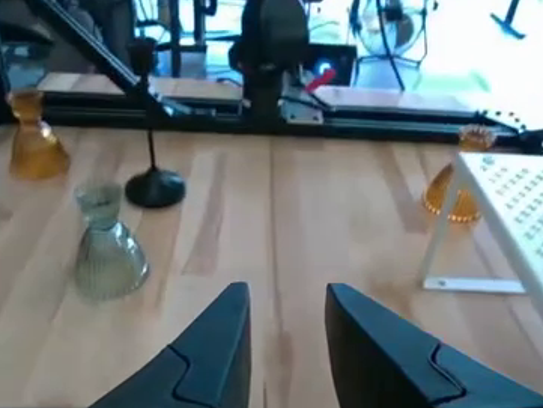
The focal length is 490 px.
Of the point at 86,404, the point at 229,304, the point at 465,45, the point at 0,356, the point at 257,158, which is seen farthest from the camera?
the point at 465,45

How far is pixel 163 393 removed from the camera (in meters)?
0.060

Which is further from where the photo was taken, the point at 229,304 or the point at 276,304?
the point at 276,304

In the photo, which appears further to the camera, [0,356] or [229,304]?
[0,356]

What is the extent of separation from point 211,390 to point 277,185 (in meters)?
0.531

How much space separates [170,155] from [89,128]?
139mm

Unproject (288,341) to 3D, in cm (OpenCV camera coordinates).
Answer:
(1.3, 11.3, 40.0)

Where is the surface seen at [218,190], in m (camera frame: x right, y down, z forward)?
(-0.062, -0.015, 0.572)

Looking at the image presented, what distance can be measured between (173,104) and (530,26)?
4.619 metres

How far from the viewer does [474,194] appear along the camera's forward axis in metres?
0.360

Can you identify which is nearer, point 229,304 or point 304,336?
point 229,304

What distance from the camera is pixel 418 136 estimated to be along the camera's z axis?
0.702m

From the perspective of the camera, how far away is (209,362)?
69 mm

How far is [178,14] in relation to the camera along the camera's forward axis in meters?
2.883

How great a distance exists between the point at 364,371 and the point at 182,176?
528mm

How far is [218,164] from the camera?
2.032 ft

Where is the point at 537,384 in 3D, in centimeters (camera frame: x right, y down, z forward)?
(21.0, 14.3, 38.5)

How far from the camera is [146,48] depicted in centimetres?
48.0

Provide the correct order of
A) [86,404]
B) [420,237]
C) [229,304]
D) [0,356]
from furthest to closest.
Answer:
[420,237] > [0,356] > [86,404] > [229,304]

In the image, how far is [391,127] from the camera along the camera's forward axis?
70.1 centimetres

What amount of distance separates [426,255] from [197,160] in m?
0.308

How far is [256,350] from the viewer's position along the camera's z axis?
390 millimetres

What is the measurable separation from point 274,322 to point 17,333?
0.212 metres
